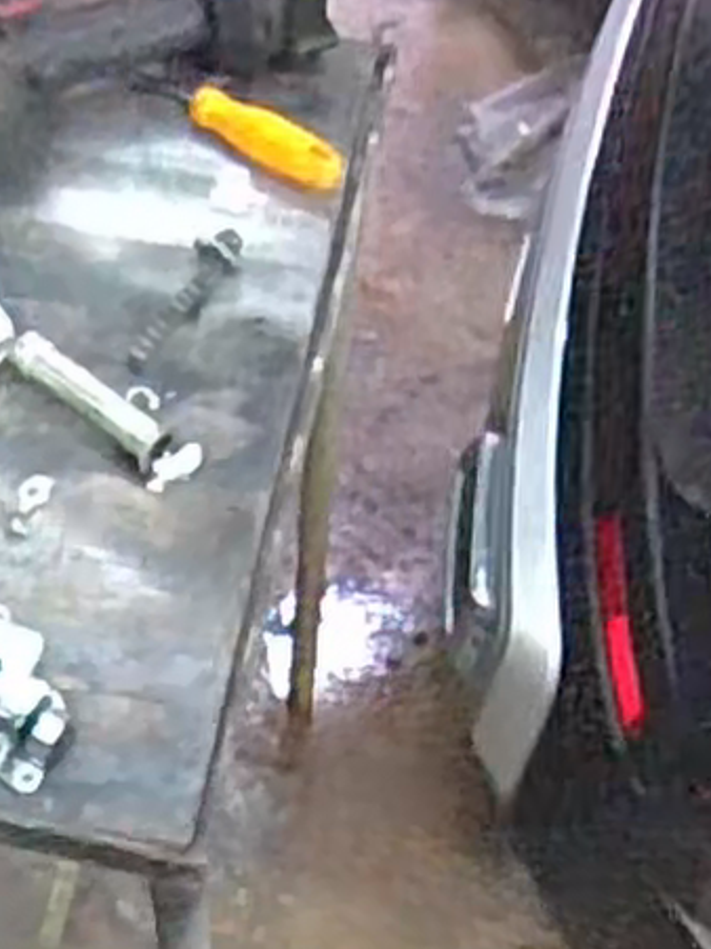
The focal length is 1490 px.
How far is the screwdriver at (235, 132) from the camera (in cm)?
79.0
